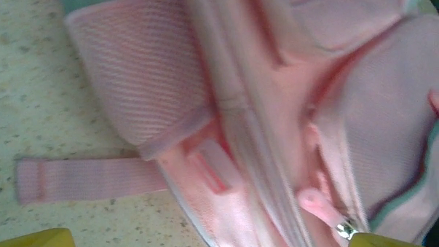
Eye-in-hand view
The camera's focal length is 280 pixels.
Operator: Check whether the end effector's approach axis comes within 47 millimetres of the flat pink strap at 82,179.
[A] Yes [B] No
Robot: [B] No
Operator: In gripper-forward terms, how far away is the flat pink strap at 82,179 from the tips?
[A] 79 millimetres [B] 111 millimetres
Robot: [A] 79 millimetres
